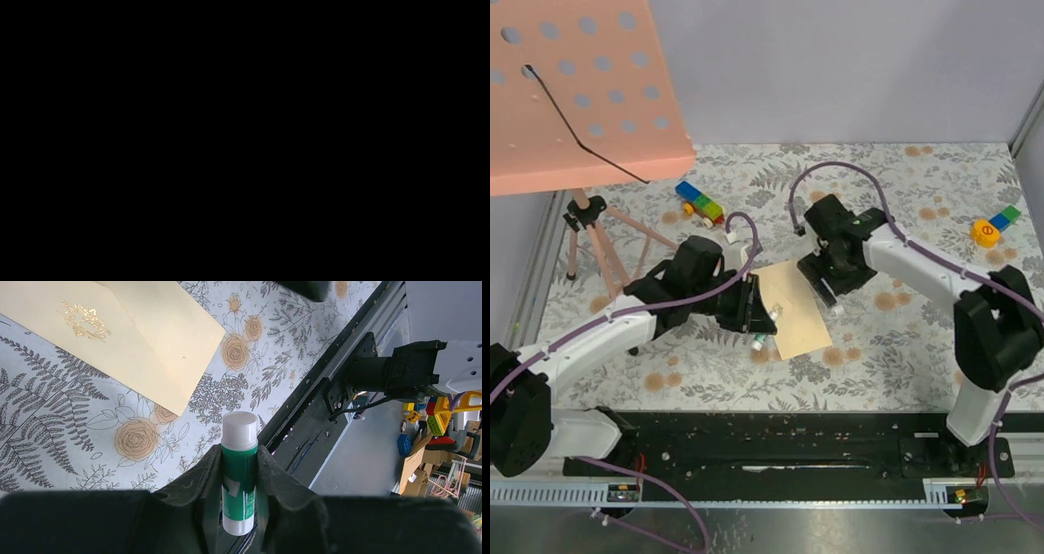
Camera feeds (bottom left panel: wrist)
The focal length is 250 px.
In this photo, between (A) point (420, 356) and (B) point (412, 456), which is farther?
(B) point (412, 456)

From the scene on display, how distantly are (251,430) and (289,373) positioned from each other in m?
0.258

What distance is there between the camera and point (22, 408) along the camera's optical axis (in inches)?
6.87

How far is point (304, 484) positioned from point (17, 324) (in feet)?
1.323

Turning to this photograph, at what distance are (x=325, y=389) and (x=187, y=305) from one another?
0.888ft

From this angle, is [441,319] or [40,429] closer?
[40,429]

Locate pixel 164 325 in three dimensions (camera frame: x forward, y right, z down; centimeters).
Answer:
(22.9, -7.4, -8.9)

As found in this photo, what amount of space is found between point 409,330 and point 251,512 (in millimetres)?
727

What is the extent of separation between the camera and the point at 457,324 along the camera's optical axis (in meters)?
0.579

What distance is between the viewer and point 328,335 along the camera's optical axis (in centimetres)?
41.0

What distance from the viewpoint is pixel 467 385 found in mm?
317

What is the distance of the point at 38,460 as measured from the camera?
185 millimetres

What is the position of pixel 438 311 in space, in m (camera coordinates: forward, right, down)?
(0.583, 0.474, -0.261)

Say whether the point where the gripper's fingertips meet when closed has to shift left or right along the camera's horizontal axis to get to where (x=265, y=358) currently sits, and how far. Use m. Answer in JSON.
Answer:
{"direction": "right", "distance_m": 0.033}

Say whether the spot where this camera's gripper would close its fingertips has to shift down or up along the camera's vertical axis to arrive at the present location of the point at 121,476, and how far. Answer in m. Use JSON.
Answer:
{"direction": "down", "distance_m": 0.034}

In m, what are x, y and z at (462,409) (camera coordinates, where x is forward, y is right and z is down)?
(0.712, 0.649, -0.032)

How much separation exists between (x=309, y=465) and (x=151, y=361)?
0.308 metres

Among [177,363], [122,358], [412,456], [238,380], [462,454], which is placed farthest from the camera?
[462,454]

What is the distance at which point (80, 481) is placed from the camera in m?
0.205

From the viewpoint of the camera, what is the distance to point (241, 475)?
12.8 centimetres

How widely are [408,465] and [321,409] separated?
53.3cm

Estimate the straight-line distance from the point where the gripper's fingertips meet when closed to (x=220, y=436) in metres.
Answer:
0.146

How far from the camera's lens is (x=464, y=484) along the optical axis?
333.8 cm

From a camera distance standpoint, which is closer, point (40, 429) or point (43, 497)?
point (43, 497)

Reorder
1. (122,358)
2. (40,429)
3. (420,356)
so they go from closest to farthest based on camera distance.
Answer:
1. (40,429)
2. (122,358)
3. (420,356)

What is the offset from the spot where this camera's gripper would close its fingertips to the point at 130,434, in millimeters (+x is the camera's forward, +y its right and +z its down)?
(76, -102, -5)

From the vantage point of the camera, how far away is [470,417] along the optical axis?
114.6 centimetres
